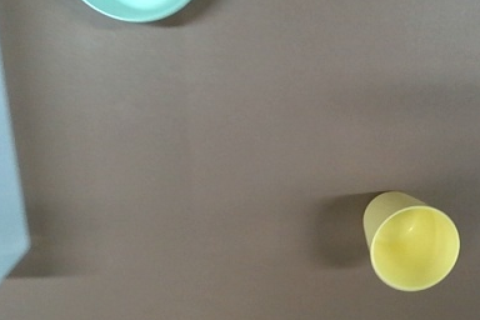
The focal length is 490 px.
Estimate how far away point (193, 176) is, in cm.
46.3
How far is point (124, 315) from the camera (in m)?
0.495
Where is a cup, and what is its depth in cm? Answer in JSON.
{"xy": [413, 238], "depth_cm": 47.5}
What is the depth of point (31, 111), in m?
0.439
